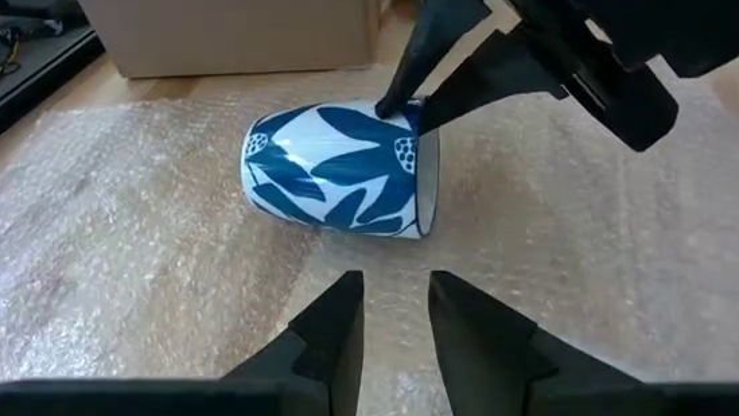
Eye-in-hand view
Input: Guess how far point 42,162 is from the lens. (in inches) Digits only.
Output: 14.4
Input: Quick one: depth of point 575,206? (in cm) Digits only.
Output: 29.1
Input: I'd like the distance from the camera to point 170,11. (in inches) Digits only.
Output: 15.2
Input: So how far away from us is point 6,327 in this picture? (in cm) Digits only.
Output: 26.3
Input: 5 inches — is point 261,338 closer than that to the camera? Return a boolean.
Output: false
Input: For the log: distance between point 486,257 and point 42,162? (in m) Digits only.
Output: 0.375
